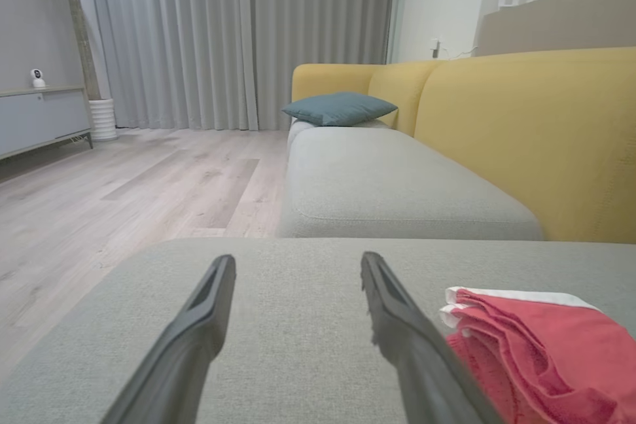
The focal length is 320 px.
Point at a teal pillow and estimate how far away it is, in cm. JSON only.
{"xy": [339, 108], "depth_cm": 166.3}
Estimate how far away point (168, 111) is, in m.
3.65
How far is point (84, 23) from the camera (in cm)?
273.6
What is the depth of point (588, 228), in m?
0.62
